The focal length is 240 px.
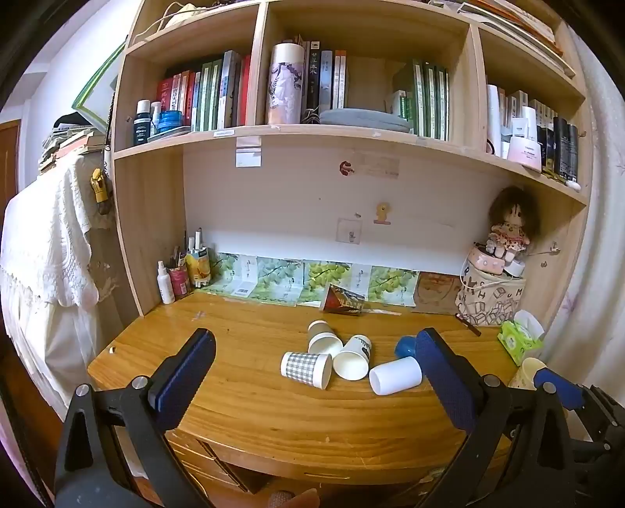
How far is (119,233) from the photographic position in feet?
1.488

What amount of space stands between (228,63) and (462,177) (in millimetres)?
685

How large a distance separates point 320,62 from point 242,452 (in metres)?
0.745

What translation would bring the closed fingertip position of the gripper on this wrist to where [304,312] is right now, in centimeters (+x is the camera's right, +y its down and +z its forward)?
(-2.4, 10.5, 51.8)

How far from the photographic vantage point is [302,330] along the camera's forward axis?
0.579 m

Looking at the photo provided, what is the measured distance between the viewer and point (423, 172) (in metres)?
0.582

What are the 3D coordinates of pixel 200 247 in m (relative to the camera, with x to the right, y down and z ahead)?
(-0.352, -0.043, 0.694)

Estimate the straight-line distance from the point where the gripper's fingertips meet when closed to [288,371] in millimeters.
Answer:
327

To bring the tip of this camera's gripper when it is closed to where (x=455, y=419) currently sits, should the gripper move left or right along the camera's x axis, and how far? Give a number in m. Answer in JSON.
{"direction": "right", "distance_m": 0.051}

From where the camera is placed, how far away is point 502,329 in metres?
0.496

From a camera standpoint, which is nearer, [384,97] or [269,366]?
[269,366]

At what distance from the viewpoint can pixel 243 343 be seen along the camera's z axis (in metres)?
0.518

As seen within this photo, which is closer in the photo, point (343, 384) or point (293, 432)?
point (293, 432)

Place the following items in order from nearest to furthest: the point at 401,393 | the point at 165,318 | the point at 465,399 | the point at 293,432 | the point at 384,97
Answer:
1. the point at 465,399
2. the point at 293,432
3. the point at 401,393
4. the point at 384,97
5. the point at 165,318

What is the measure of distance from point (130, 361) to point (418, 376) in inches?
24.25

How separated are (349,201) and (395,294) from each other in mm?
324

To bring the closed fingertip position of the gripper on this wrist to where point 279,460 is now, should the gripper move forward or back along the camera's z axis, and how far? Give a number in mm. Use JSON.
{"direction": "forward", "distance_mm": 138}

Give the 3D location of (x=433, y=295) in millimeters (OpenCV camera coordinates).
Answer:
(394, 110, 713)

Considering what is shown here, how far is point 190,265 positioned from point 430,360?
2.416 feet

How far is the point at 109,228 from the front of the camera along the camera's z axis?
46.4 centimetres

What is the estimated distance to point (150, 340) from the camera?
1.555 ft

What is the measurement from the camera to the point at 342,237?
0.689 meters

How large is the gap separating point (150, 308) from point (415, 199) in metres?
0.830

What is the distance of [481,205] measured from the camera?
22.95 inches

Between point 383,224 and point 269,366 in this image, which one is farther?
point 383,224

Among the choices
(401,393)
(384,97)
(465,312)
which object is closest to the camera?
(401,393)

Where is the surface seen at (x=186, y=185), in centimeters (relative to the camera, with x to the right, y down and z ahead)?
(-42.0, -25.3, 68.8)
